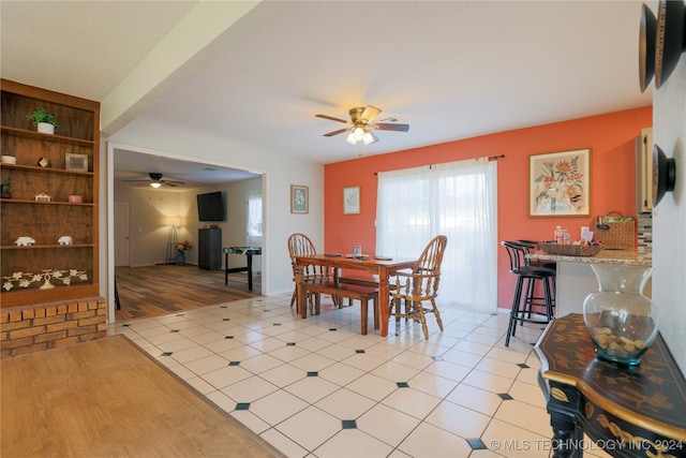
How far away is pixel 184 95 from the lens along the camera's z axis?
3102 millimetres

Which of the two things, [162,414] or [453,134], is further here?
[453,134]

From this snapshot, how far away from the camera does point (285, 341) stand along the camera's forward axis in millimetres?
3160

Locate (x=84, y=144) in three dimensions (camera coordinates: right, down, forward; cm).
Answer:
(-276, -90, 339)

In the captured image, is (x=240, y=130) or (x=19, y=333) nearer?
(x=19, y=333)

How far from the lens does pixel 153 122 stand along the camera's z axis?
3.93 metres

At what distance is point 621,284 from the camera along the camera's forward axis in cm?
104

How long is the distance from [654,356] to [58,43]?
358cm

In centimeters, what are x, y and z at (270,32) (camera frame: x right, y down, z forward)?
(-47, -128, 208)

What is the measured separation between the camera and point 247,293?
18.1 feet

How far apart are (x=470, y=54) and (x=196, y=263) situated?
926 cm

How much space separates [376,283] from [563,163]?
2.62 metres

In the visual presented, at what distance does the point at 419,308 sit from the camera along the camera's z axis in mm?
3295

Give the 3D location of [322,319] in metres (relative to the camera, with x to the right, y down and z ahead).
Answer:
(-0.26, 1.13, 3.98)

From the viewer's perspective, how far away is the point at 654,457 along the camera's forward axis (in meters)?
0.65

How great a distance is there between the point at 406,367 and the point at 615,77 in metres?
2.99

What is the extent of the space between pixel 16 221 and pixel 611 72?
18.0ft

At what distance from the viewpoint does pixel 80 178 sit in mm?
3418

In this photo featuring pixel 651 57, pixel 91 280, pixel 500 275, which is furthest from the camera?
pixel 500 275

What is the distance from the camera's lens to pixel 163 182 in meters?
8.11

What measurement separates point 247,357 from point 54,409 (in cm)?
124

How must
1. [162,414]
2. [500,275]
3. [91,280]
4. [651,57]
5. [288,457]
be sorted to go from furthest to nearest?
[500,275] > [91,280] > [162,414] > [288,457] > [651,57]
